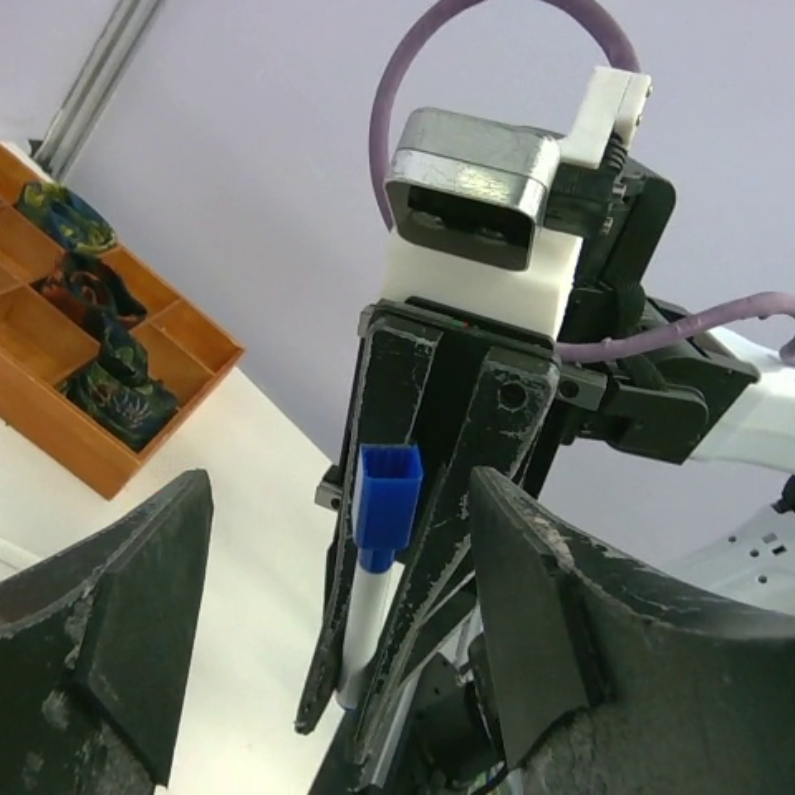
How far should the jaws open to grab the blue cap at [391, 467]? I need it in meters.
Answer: Approximately 0.014 m
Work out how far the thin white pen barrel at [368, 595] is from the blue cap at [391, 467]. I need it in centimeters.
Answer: Approximately 4.1 cm
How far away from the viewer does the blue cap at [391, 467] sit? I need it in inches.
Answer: Approximately 5.8 in
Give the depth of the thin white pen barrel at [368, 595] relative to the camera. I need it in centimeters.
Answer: Approximately 16.6 cm
